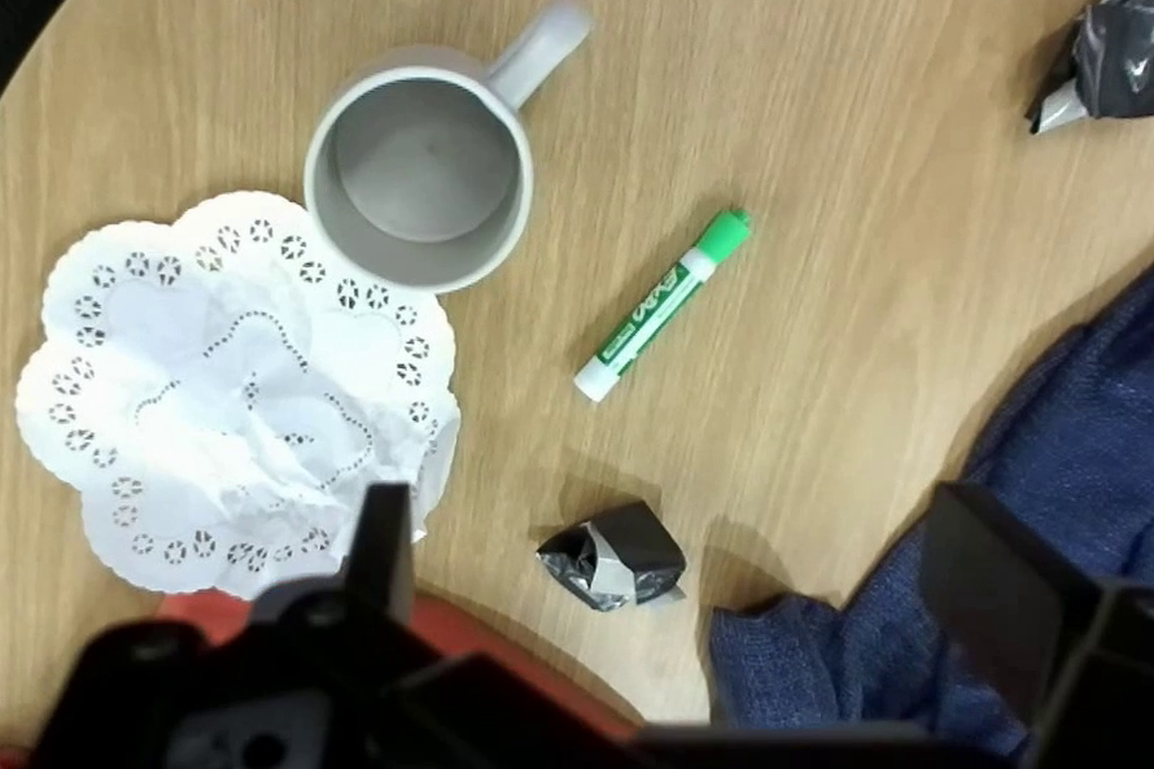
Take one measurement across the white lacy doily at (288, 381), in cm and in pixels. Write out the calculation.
Real size ≈ 23.5 cm
Edges: (31, 452), (453, 337)
Size in pixels = √((453 − 31)² + (452 − 337)²) = 437 px
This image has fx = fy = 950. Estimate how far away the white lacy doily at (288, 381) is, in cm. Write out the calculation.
Depth = focal length × real size / size in pixels = 950 × 23.5 / 437 = 51.1 cm
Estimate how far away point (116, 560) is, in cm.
51.7
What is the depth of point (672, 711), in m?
0.588
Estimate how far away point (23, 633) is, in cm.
56.9
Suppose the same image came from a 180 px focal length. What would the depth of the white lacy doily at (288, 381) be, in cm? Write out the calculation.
Depth = focal length × real size / size in pixels = 180 × 23.5 / 437 = 9.7 cm
